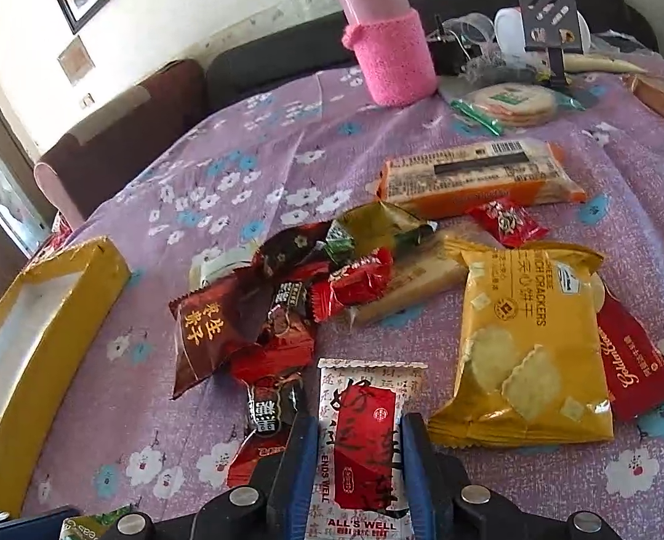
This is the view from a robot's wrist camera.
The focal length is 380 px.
the spot at pixel (153, 82) depth value:
1.474 m.
the spot at pixel (213, 74) depth value:
1.564 m.
the spot at pixel (490, 114) depth value:
0.282 m.
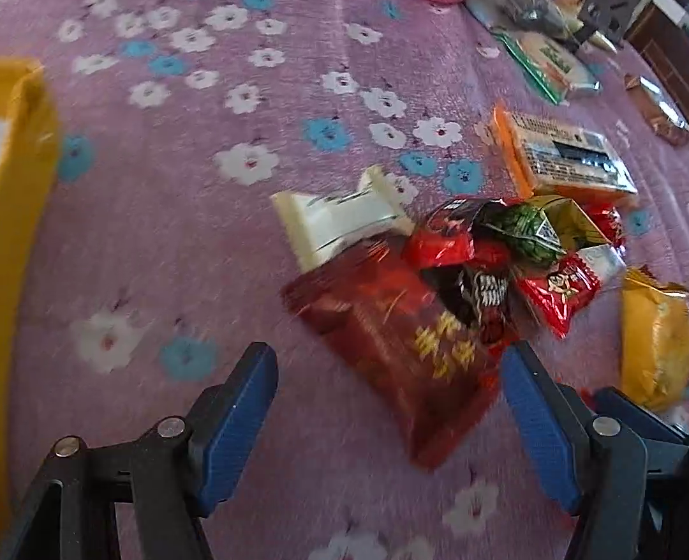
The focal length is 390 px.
the spot at pixel (274, 44) depth value:
0.196 m.
the spot at pixel (67, 281) depth value:
0.123 m.
the spot at pixel (416, 291) depth value:
0.131 m.
